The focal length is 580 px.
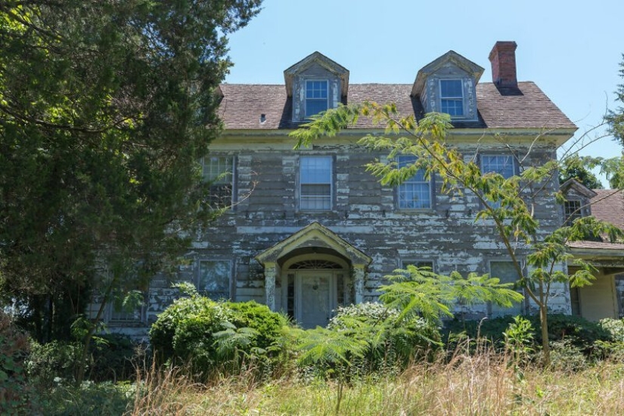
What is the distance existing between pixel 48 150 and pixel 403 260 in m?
10.0

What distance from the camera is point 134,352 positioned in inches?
509

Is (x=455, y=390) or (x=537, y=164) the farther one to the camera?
(x=537, y=164)

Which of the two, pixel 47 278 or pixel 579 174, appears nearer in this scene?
pixel 47 278

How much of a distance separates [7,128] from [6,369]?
149 inches

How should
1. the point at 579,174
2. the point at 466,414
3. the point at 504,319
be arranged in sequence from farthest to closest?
1. the point at 579,174
2. the point at 504,319
3. the point at 466,414

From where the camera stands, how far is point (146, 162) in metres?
9.16

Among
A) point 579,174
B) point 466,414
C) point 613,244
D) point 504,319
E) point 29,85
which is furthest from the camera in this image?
point 579,174

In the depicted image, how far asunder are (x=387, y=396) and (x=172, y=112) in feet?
18.7

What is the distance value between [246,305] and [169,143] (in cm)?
326

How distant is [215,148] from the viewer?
54.4 ft

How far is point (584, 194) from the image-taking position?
62.5ft

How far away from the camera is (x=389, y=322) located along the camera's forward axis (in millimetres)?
7234

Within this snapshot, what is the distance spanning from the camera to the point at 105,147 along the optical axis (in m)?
8.86

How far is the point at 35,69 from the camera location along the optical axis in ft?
25.3

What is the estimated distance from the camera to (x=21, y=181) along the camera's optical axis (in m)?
8.02

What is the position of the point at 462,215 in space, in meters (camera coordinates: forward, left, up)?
(16.16, -4.22, -0.20)

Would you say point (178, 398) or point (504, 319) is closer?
point (178, 398)

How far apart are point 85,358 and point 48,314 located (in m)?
4.28

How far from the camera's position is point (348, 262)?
15.6 meters

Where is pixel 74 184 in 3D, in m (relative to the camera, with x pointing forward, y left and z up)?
(8.66, 3.57, 0.36)

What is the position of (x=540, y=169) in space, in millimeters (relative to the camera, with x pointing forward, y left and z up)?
(9016, -3572, 597)

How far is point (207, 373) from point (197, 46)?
529 centimetres
